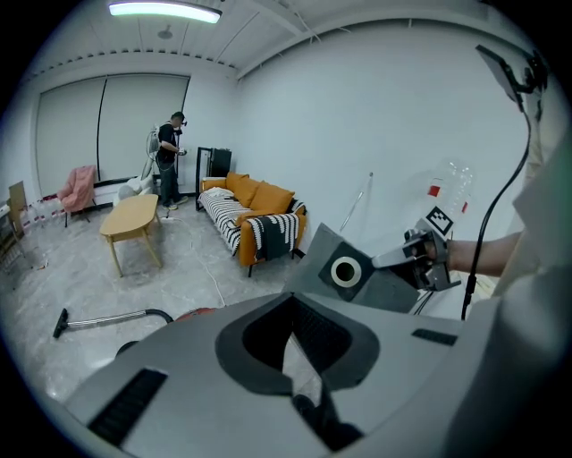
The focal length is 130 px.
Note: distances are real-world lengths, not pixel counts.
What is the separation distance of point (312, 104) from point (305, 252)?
5.343ft

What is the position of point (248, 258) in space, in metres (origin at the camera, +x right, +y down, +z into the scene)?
(-0.334, 0.244, 1.065)

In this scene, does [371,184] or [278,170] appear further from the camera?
[278,170]

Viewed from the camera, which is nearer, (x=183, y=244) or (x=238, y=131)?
(x=183, y=244)

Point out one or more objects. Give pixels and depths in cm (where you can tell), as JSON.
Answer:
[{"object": "person", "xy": [167, 155]}, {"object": "bag", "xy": [357, 280], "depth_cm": 21.9}]

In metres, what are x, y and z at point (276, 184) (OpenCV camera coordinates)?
(-0.161, -0.572, 1.694)

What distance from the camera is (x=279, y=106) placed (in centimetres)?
140.1

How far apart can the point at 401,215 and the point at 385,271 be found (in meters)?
0.884

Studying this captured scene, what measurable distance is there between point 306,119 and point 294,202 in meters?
0.907

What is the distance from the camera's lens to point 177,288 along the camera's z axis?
857 mm

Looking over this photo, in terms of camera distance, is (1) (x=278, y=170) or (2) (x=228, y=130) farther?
(2) (x=228, y=130)

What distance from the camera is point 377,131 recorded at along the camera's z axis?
2.579ft

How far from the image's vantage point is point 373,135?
2.691 feet

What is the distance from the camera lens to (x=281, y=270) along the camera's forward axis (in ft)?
4.476

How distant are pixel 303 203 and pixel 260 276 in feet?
2.730

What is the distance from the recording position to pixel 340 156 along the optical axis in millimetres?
1053

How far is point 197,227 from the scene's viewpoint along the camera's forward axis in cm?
165.8

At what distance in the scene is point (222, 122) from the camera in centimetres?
216.4
